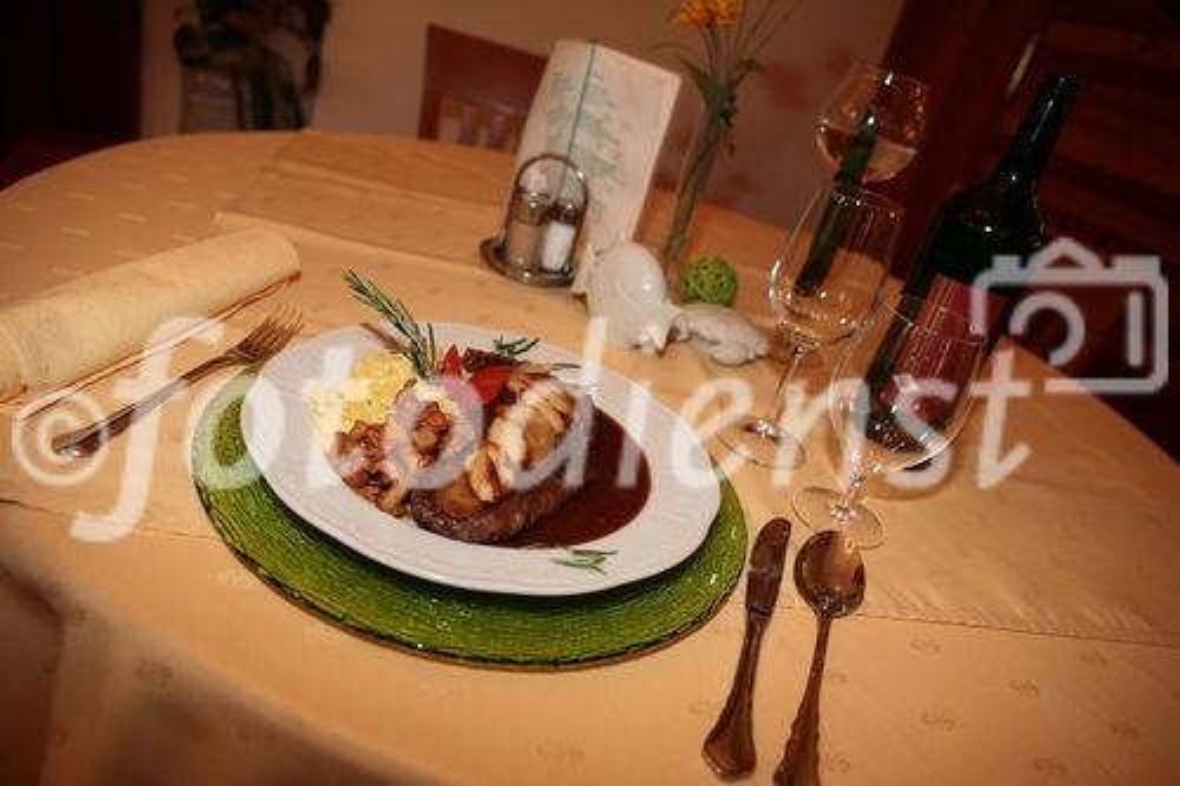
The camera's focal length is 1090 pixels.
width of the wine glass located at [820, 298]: 7.8 cm.
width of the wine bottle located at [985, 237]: 7.2 cm.
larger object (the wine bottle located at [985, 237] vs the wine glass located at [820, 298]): The wine bottle.
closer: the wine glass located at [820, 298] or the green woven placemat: The green woven placemat.
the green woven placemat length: 25.1 cm.
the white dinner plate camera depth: 55.9 cm.
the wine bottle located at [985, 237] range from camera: 82.4 cm.
